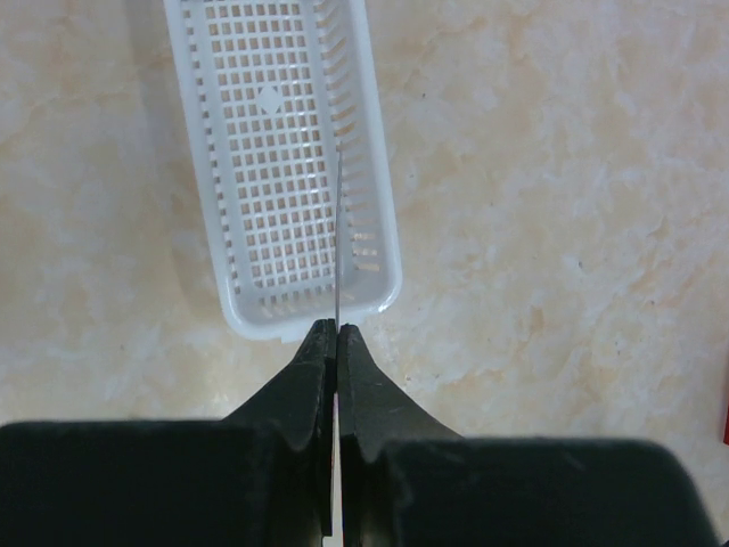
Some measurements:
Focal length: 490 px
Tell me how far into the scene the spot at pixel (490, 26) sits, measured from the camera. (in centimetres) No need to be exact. 35 cm
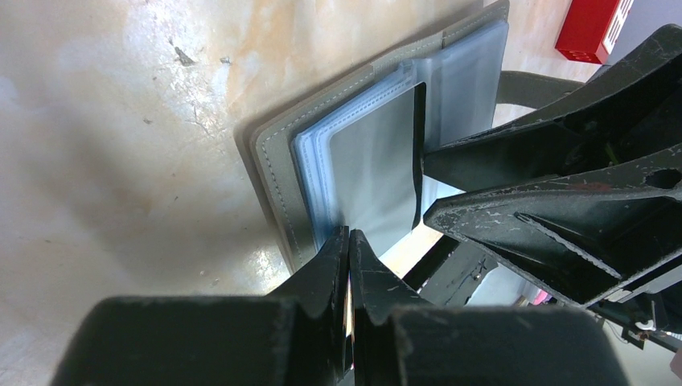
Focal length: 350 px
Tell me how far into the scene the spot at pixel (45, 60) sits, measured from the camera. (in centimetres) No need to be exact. 7 cm
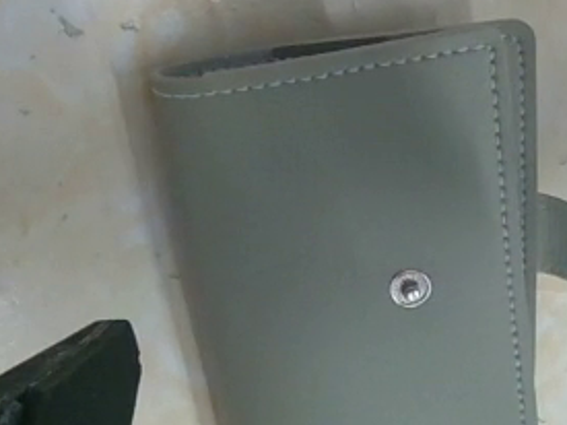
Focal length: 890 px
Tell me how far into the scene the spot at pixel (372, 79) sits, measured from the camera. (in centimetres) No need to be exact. 17 cm
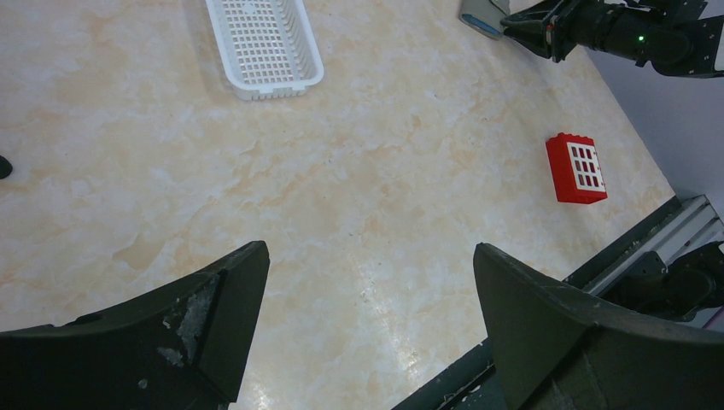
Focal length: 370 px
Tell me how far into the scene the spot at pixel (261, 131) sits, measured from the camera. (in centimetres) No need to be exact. 41 cm
